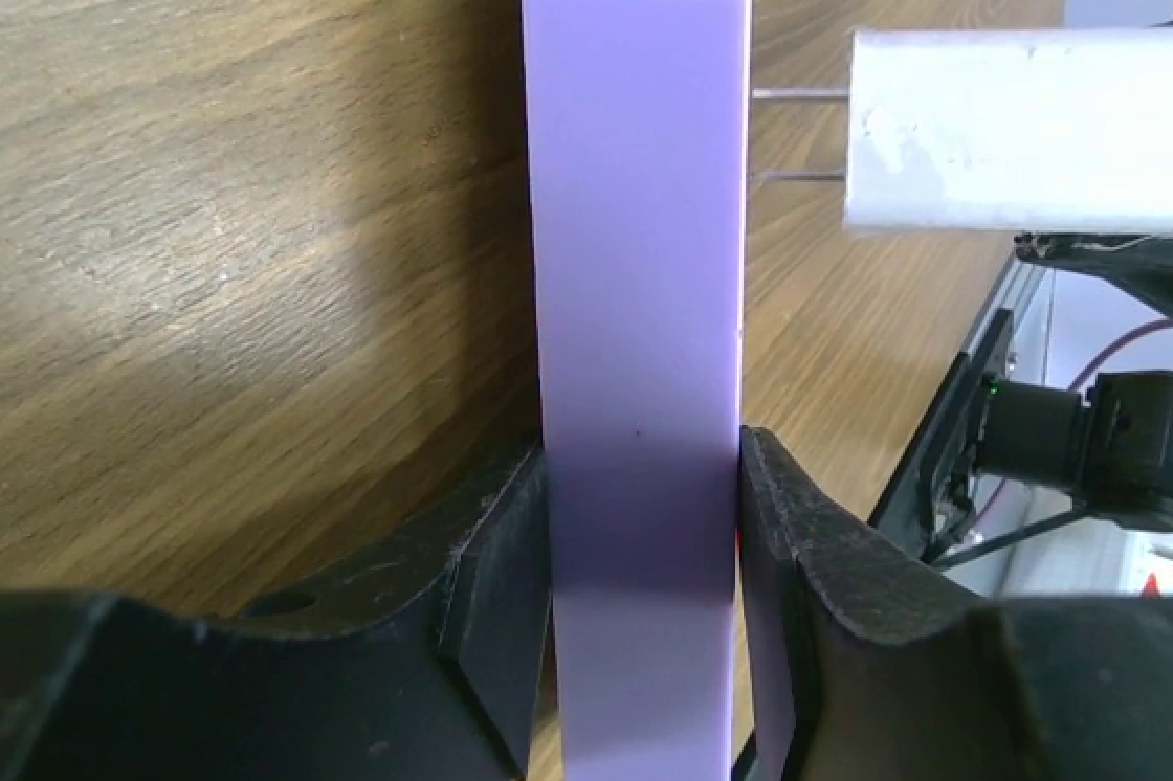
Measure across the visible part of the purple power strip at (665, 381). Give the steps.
Real span ≈ 3.0 cm
Opposite edges: (541, 381), (740, 381)
Apparent span = 740 - 541 = 199 px
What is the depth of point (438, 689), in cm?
7.5
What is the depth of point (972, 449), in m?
0.50
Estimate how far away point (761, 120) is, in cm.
20.6
